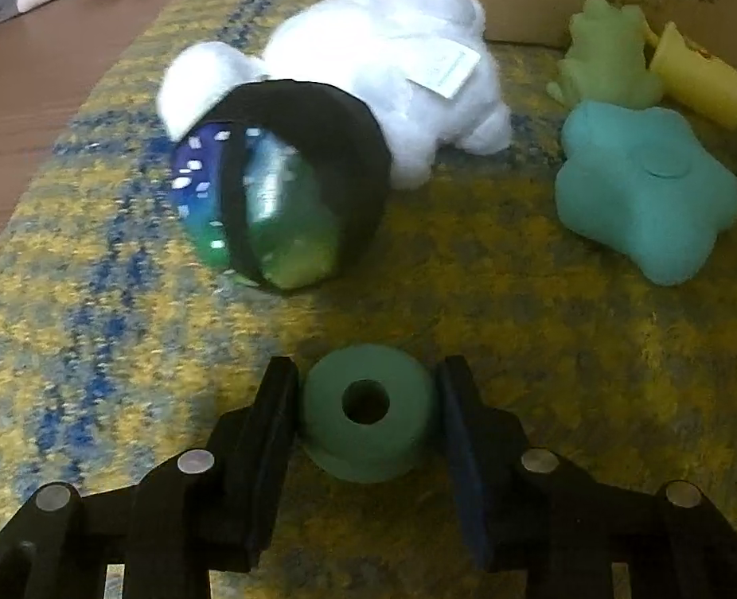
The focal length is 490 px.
Is the surface at <553, 474> set back farther from the camera than the surface at <671, 193>?
Answer:
no
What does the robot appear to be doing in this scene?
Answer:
It seems to be grasping a small round object between its gripper fingers.
From this vantage point, how far off is the woven mat near <54, 344>?
Answer:
roughly 14.6 centimeters
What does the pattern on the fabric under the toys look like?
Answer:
It has a woven, mottled yellow and grey pattern with blue streaks.
nearer the camera? the surface at <389, 107> or the surface at <44, 145>
Answer:
the surface at <389, 107>
Given the surface at <118, 348> and the surface at <351, 554>, return the one closer to the camera.
Answer:
the surface at <351, 554>
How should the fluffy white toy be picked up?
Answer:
Gently, without pulling its fur
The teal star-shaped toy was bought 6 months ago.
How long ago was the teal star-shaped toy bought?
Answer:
6 months ago
